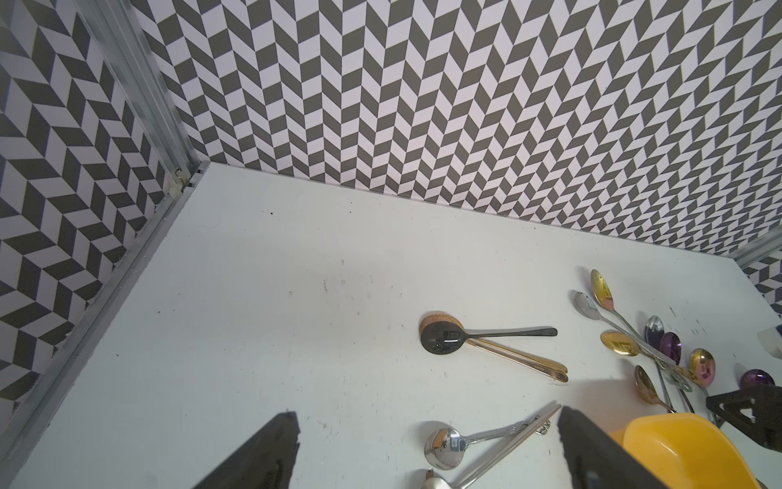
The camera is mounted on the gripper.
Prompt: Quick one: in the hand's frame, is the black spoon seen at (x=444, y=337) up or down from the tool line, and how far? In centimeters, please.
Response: 15.3 centimeters down

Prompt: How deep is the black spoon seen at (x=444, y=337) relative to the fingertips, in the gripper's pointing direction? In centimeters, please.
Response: 20.8 centimeters

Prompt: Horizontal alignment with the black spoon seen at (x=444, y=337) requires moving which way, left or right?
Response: Right

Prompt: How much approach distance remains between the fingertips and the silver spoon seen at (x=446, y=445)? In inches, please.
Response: 4.2 inches

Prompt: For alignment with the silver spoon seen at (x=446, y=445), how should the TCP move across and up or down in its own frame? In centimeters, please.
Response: 3.6 centimeters right, then 19.8 centimeters down

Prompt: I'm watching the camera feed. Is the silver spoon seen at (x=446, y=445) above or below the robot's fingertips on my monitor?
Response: Below

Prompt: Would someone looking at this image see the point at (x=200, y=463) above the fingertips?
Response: No

